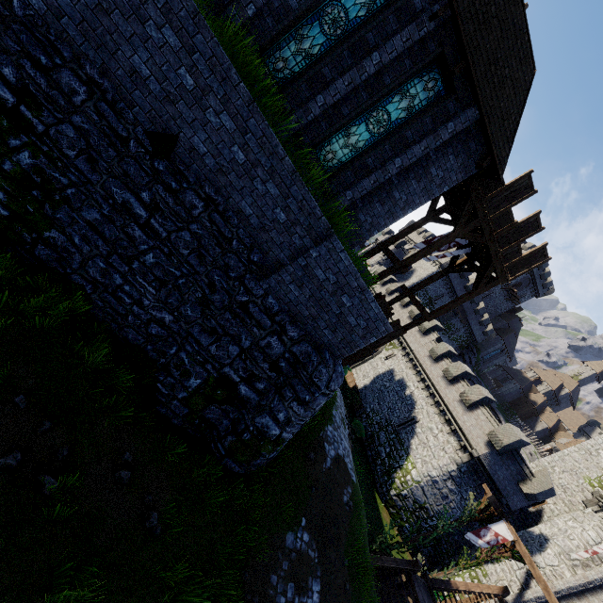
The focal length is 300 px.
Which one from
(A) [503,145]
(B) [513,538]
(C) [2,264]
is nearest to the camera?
(C) [2,264]

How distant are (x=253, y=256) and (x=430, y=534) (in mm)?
18628

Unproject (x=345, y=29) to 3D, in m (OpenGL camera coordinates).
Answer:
(1.30, 8.06, -8.94)

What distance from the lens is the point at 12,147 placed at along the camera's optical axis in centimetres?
552

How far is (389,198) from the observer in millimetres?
11453

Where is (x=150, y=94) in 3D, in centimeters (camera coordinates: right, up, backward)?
(-282, 386, -562)

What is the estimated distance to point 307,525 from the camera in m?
10.3

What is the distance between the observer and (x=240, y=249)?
713 centimetres

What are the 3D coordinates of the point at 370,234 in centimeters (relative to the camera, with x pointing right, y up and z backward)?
(278, 270, -1209)

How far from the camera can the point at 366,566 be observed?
1159 centimetres

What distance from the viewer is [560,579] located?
19141mm

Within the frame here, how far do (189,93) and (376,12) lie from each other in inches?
270

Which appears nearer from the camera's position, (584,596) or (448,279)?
(584,596)

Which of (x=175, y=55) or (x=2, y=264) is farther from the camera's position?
(x=2, y=264)

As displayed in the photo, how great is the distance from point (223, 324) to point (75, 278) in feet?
10.9

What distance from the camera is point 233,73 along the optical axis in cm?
557

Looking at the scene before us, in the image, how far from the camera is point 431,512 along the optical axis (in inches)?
923

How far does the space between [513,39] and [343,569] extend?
19144 mm

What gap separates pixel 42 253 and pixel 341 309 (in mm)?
6848

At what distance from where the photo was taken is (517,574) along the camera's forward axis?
20312mm

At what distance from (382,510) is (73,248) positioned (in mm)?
26813

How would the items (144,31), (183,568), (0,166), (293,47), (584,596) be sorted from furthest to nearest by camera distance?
(584,596)
(293,47)
(183,568)
(0,166)
(144,31)

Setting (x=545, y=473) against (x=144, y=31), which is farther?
(x=545, y=473)
